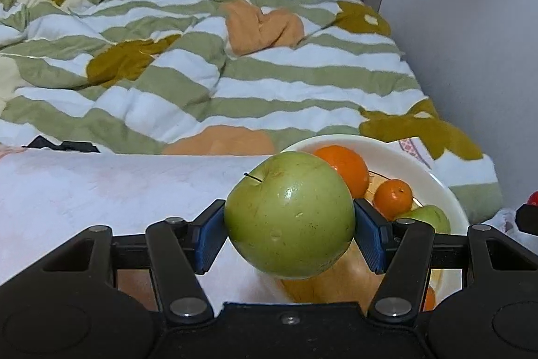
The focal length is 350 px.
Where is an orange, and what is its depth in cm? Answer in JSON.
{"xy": [350, 165], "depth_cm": 29.0}
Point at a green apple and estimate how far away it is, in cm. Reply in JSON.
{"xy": [290, 212], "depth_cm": 12.1}
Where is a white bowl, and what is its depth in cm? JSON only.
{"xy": [386, 159], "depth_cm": 33.8}
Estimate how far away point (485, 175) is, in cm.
52.0
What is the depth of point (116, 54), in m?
0.651
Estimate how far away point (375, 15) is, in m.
1.088
